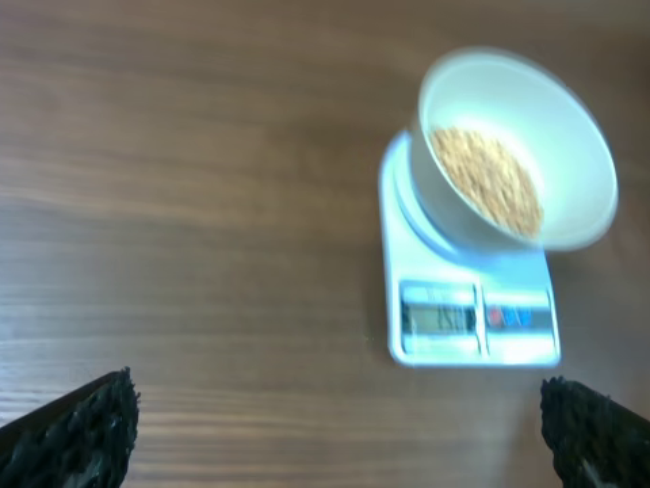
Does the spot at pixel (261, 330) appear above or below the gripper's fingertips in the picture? above
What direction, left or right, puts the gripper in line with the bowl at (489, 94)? right
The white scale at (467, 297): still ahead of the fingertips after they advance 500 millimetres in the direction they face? no
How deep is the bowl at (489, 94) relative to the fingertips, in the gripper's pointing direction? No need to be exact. 323 millimetres
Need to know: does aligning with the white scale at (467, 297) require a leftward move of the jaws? no
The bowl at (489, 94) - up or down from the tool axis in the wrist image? up
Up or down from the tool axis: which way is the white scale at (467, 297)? down
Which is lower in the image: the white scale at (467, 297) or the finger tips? the finger tips
